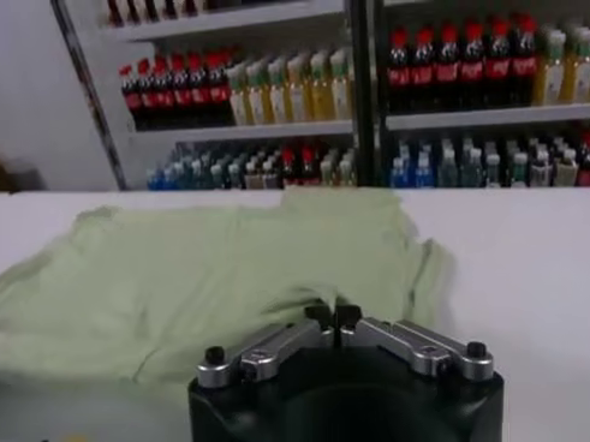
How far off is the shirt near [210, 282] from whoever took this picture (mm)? Somewhere near 486mm.
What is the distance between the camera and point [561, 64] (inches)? 42.4in from the camera.
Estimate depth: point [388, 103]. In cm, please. Roughly 124.9cm from the viewpoint.
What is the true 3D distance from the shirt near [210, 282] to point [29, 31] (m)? roughly 2.426m
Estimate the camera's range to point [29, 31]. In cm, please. 222.1cm, roughly.
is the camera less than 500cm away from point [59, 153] Yep
